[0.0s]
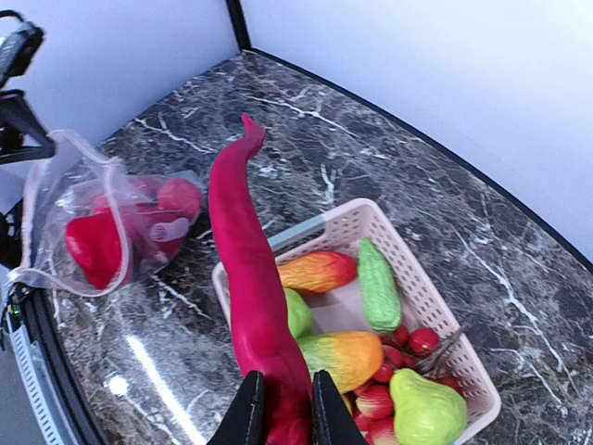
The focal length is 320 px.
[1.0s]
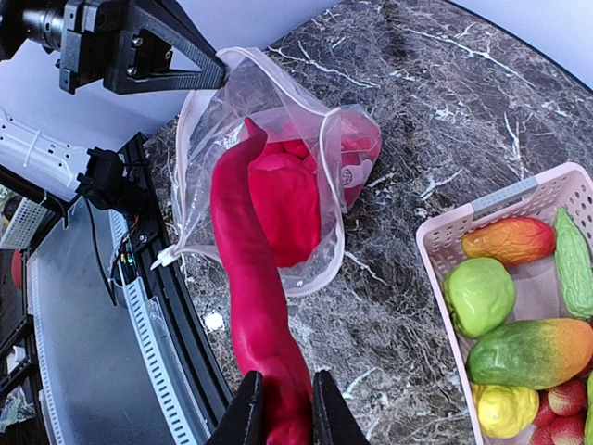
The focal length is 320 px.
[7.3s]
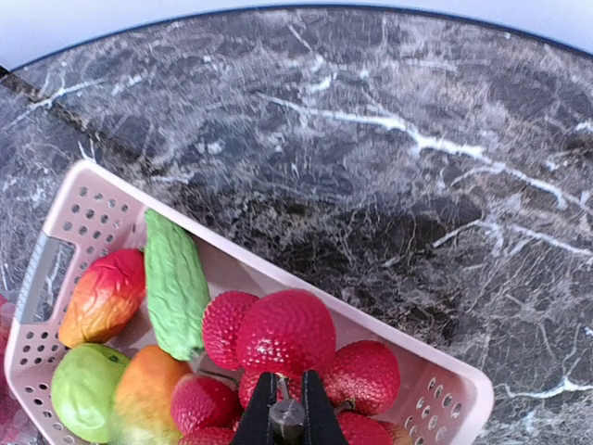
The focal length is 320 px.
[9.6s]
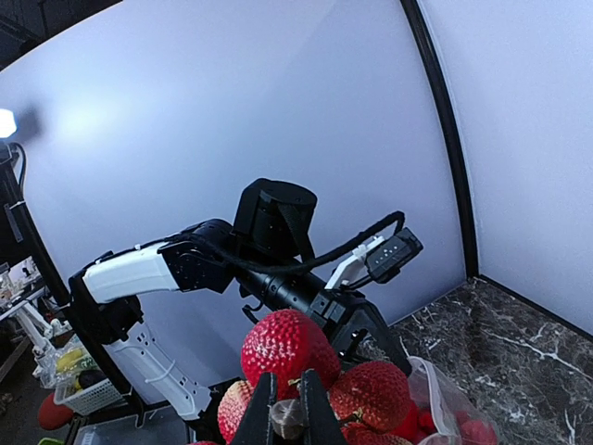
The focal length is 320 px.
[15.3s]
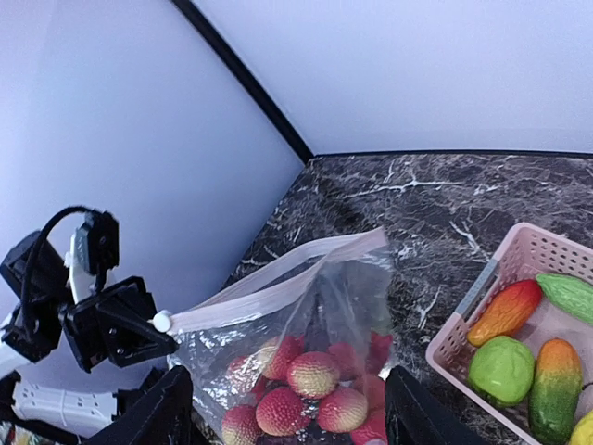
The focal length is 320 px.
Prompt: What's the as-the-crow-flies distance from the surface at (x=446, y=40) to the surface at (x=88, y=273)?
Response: 58.9 centimeters

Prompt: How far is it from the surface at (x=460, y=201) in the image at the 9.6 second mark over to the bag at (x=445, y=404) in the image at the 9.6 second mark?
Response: 67.0 centimeters

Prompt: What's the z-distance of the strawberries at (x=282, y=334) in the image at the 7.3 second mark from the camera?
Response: 10.9 centimeters

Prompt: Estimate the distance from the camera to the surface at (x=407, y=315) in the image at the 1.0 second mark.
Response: 33.0 centimeters

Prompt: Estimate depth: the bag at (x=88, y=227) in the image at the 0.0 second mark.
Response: 29.2 centimeters

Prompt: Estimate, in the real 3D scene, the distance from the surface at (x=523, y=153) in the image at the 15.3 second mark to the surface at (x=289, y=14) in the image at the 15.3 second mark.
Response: 52.7 centimeters

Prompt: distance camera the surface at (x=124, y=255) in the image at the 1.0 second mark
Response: 53.5 centimeters

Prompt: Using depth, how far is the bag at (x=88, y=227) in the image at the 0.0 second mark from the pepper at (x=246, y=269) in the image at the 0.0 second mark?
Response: 25.7 centimeters

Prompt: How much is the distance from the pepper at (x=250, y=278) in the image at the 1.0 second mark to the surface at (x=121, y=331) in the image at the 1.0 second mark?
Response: 48.1 centimeters

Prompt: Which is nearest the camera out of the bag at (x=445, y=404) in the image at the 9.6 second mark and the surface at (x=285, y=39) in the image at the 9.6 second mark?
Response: the bag at (x=445, y=404) in the image at the 9.6 second mark

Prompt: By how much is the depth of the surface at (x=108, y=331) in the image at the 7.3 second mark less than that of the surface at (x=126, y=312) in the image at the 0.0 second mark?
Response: 21.4 centimeters

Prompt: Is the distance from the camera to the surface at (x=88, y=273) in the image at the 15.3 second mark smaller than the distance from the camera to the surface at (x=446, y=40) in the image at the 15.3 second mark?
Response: yep

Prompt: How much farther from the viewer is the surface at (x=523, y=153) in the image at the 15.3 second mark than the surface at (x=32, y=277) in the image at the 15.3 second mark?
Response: 21.4 centimeters

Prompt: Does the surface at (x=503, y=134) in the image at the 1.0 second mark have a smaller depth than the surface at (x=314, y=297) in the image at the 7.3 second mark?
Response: nope

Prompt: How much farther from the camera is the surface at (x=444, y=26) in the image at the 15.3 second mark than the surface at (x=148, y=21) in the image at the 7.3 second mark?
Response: 5.7 centimeters

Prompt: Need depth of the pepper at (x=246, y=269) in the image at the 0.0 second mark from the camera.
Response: 12.4 centimeters

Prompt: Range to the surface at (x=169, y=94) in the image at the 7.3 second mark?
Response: 29.3 centimeters

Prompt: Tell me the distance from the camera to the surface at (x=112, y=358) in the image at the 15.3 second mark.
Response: 24.6 centimeters

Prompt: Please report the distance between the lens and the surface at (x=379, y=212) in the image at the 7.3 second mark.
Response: 22.3 centimeters

